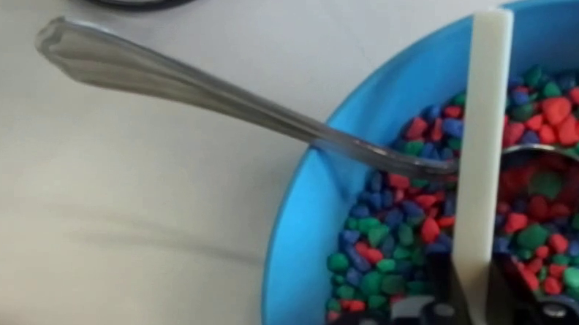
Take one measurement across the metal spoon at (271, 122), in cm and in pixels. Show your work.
Actual size ≈ 11.1 cm
Endpoints: (37, 35), (424, 179)
Size in the image = √((424 − 37)² + (179 − 35)²) = 413 px
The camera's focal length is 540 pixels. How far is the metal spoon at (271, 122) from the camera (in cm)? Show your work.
Distance = focal length × actual size / size in the image = 540 × 11.1 / 413 = 14.5 cm
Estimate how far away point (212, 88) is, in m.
0.15
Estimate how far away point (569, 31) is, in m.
0.15
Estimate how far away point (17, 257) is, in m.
0.26
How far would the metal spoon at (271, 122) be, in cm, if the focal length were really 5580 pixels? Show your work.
Distance = focal length × actual size / size in the image = 5580 × 11.1 / 413 = 150.0 cm
